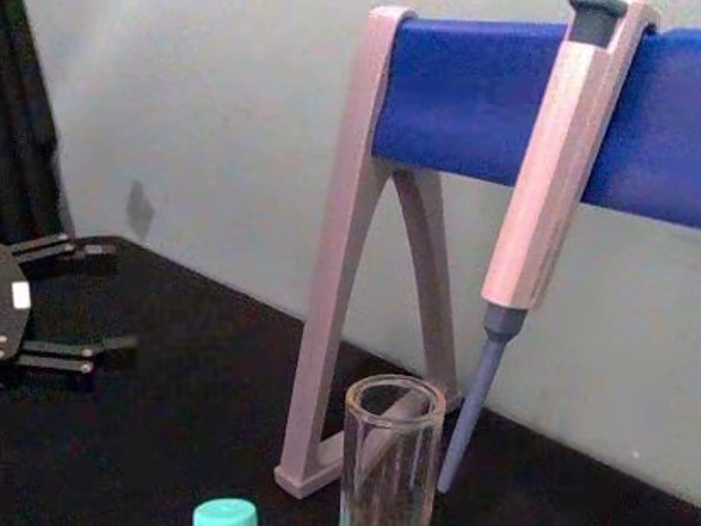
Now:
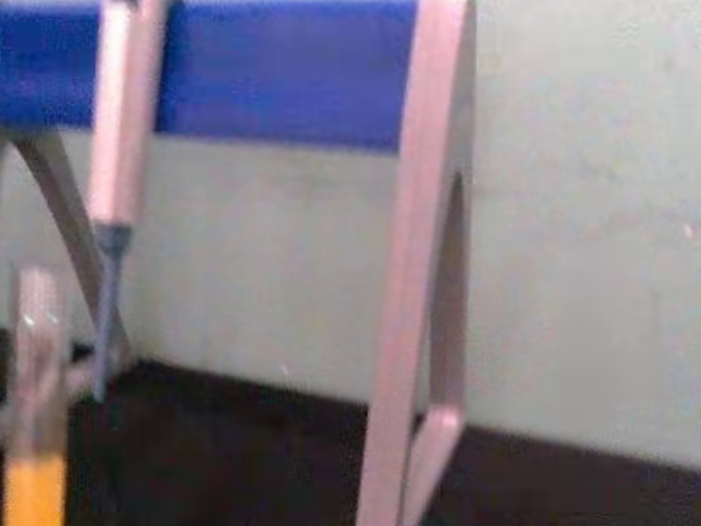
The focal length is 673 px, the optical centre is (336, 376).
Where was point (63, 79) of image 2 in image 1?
[469, 114]
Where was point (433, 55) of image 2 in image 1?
out of view
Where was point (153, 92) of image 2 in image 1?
[594, 152]
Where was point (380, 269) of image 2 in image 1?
out of view
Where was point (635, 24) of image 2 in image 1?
out of view
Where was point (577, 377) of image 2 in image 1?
out of view
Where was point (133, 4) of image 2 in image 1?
[600, 43]
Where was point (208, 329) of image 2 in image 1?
[549, 385]
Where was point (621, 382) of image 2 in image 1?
out of view
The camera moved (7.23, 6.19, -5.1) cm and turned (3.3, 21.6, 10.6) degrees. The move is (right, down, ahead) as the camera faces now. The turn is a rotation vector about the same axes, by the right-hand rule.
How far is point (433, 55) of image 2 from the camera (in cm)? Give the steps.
In image 1: out of view, so can't triangulate
Depth by eye ≈ 28.2 cm
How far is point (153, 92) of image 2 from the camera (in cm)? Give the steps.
In image 1: (594, 152)
Lens distortion: small
Corrected for the turn = (594, 152) rotated by (-3.3, -21.6, -10.6) degrees = (290, 188)
Disparity in x = 290 - 153 = 137 px
Pixels from centre = 290 - 336 = -46 px
Depth = (focal length * move right - pixels from centre * move ahead) / disparity = (673 * 7.23 - (-46) * (-5.1)) / 137 = (4865.79 - 234.6) / 137 = 4631.19 / 137 = 33.8 cm
